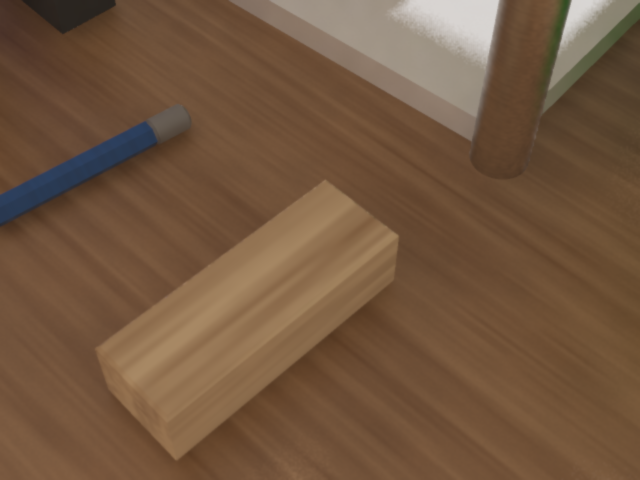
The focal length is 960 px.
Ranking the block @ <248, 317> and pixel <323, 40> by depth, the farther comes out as pixel <323, 40>.
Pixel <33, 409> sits 243 mm from the camera.
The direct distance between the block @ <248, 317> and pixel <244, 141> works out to 83 mm.
